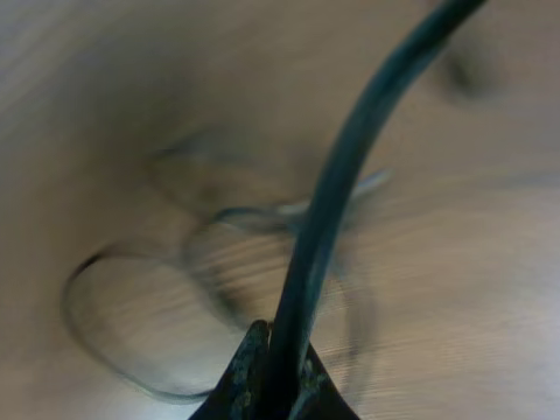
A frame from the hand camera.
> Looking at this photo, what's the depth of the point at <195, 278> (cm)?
32.9
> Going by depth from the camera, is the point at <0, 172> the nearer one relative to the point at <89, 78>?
no
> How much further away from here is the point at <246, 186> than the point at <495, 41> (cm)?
7.5
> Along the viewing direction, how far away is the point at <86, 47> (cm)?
37.0
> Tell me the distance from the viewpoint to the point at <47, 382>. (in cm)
41.9
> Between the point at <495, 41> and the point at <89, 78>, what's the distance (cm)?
35.0
